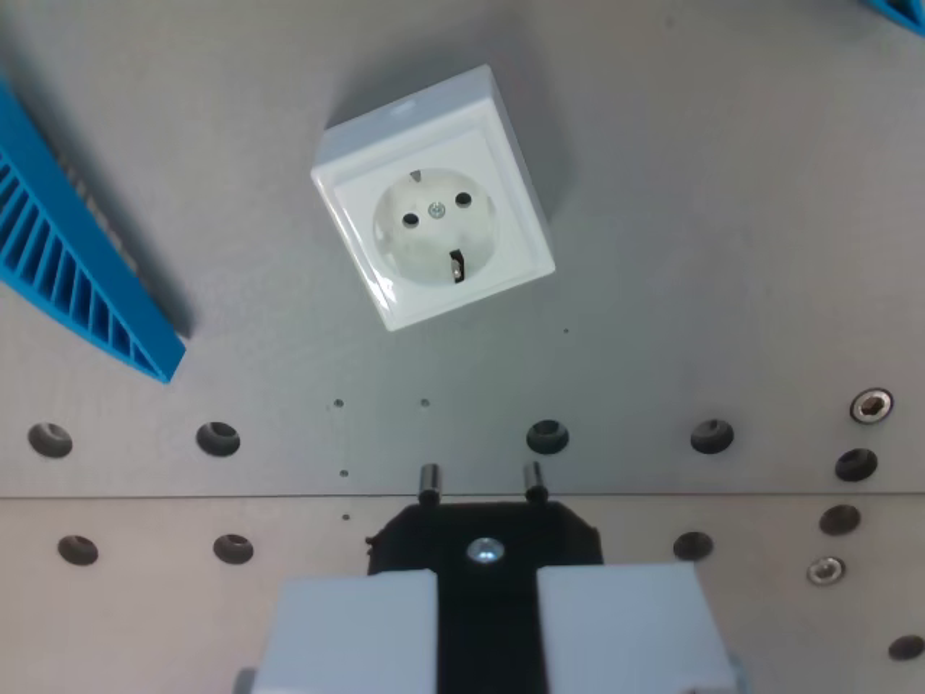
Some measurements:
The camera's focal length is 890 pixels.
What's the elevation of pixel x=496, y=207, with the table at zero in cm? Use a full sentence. Measured up from the table, pixel x=496, y=207 is at 5.1 cm.
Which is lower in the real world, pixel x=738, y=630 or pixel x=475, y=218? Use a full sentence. The one that's lower is pixel x=738, y=630.
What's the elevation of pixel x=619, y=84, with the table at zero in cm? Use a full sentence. Measured up from the table, pixel x=619, y=84 is at 0.0 cm.
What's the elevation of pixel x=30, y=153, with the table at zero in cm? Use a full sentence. Pixel x=30, y=153 is 1.8 cm above the table.
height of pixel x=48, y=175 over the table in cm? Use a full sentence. Pixel x=48, y=175 is 1.7 cm above the table.
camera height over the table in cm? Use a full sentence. The lens's height over the table is 31.3 cm.
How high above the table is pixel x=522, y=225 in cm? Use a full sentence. Relative to the table, the height of pixel x=522, y=225 is 5.0 cm.
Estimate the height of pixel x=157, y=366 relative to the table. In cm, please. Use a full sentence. Pixel x=157, y=366 is 3.4 cm above the table.
